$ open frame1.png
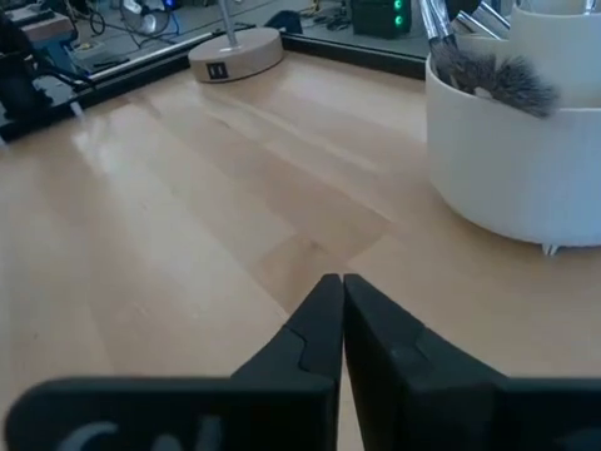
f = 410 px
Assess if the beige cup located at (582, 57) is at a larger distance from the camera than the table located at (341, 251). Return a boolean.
False
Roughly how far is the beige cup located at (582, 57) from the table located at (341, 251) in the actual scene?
Roughly 14cm
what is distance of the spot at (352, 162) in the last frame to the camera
Roughly 29cm
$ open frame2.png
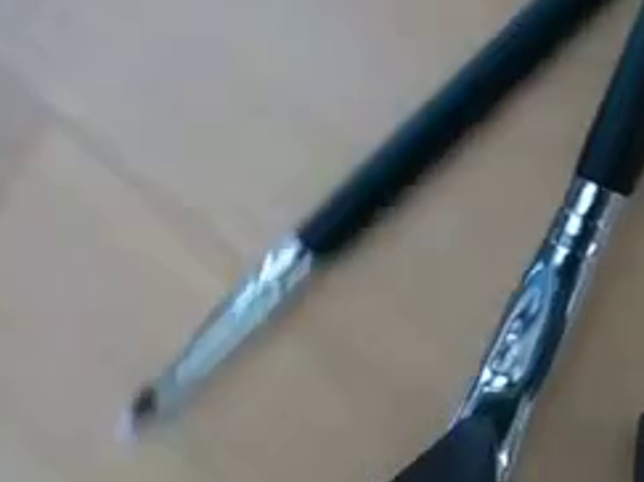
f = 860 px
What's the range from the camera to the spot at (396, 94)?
Roughly 12cm
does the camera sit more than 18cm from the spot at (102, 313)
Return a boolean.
False
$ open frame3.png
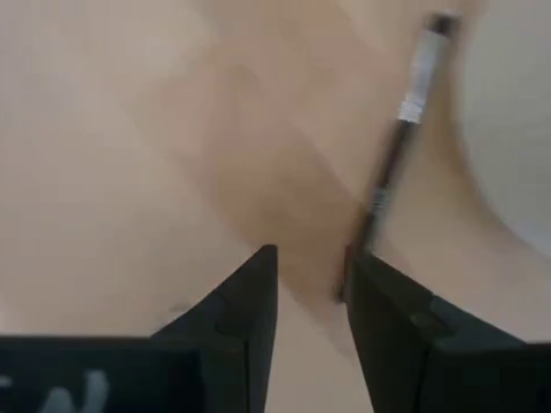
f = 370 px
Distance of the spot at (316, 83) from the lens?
Roughly 15cm
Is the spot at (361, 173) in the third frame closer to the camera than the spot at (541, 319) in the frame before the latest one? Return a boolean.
False
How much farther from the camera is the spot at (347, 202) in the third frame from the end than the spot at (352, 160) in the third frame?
10cm
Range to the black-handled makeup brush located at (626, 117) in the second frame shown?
Roughly 11cm
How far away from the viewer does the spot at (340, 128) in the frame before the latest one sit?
Roughly 13cm
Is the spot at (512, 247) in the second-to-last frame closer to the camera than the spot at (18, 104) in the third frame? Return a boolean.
True
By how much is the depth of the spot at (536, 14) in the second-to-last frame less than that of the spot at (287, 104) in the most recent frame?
3cm
